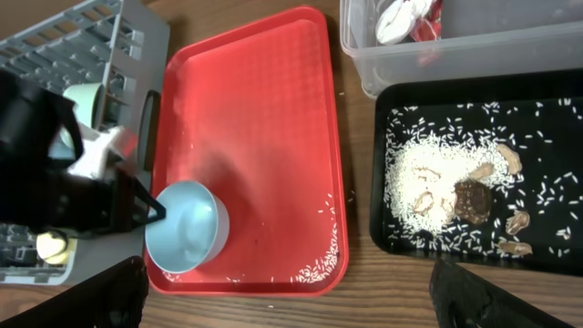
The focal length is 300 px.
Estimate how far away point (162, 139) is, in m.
0.488
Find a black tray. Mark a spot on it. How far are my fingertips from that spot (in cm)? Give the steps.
Where the fingertips would meet: at (287, 271), depth ≈ 9.5 cm
Black tray: at (516, 90), depth ≈ 30.3 cm
Ahead = object depth − fingertip depth = 30.3 − 9.5 = 20.8 cm
Right of the fingertips ≈ 23.7 cm
Down from the fingertips ≈ -11.0 cm
Distance = √(ahead² + right² + down²) = √(20.8² + 23.7² + (-11.0)²) = 33.4 cm
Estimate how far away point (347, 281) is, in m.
0.333
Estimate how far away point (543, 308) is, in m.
0.265
